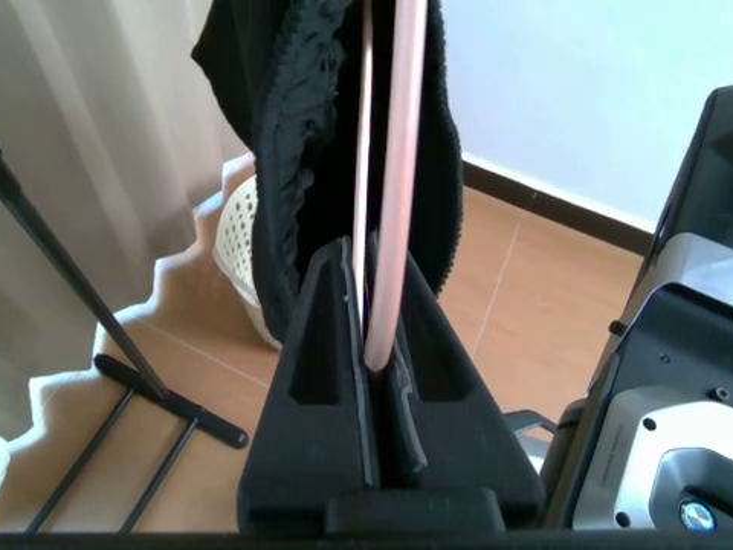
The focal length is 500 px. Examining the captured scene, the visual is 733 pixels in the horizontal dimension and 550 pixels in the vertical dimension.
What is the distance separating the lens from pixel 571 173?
4.697 feet

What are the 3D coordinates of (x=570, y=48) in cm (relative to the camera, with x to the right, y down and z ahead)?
(46.4, -52.1, 116.8)

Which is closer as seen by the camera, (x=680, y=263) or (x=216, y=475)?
(x=680, y=263)

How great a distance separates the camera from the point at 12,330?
32.16 inches

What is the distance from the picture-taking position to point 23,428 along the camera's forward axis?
941 millimetres

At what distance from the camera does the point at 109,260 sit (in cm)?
95.1

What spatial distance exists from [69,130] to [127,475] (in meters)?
0.738

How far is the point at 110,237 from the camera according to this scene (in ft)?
3.025

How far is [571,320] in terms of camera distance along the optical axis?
4.488ft

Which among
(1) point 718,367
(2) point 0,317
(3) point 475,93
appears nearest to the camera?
(1) point 718,367

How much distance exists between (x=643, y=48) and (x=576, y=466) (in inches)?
42.87

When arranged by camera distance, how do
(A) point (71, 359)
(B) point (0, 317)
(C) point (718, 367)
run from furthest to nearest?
(A) point (71, 359), (B) point (0, 317), (C) point (718, 367)

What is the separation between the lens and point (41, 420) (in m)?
1.032

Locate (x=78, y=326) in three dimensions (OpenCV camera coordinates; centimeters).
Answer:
(-60.0, 10.7, 97.1)

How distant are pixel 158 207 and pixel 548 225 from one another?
1123 mm

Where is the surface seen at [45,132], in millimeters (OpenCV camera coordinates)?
(-476, -212, 684)

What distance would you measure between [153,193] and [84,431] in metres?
0.563

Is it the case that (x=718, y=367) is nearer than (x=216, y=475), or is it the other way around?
(x=718, y=367)

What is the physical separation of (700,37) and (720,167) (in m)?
0.835

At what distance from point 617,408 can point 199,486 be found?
3.137ft

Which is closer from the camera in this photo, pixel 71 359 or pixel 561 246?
pixel 71 359

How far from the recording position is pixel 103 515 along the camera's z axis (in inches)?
38.75

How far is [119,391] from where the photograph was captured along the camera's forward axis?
3.624 feet
